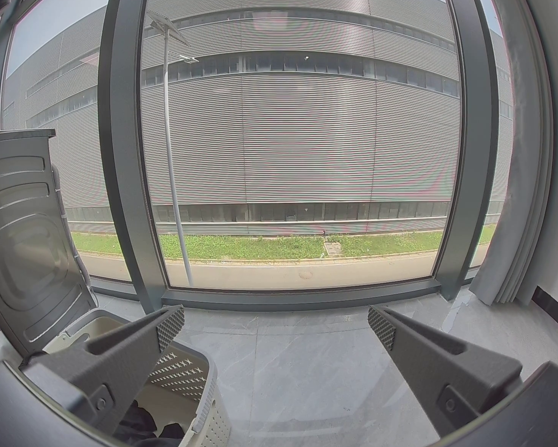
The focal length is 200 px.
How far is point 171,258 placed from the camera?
0.849 m

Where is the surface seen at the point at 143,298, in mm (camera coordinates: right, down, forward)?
(-594, 341, 742)

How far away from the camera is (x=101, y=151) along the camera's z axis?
506 millimetres

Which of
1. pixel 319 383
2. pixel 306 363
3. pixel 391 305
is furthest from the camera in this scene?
pixel 391 305

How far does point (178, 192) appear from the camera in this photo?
28.89 inches

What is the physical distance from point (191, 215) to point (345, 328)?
798 millimetres

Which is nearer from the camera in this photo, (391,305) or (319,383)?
(319,383)

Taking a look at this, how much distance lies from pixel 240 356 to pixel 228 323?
0.174 meters

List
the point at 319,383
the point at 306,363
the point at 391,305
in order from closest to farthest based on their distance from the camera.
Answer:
the point at 319,383 < the point at 306,363 < the point at 391,305

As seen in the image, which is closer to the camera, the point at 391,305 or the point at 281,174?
the point at 281,174

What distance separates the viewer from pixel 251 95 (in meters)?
0.605

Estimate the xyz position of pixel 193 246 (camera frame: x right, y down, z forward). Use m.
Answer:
(-0.376, 0.104, 0.824)

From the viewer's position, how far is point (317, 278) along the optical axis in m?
0.911

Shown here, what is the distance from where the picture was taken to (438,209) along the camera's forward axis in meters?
0.810

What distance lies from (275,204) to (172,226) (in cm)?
45.5

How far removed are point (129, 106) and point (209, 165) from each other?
0.396 m

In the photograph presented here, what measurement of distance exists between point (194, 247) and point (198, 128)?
0.499m

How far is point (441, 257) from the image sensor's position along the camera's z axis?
0.885m

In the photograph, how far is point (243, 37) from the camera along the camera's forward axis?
516 mm

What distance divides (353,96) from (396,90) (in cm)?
20.0

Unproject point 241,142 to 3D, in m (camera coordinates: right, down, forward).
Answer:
(-0.134, -0.292, 0.669)

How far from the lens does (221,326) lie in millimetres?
779

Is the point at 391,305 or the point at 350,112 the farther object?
the point at 391,305
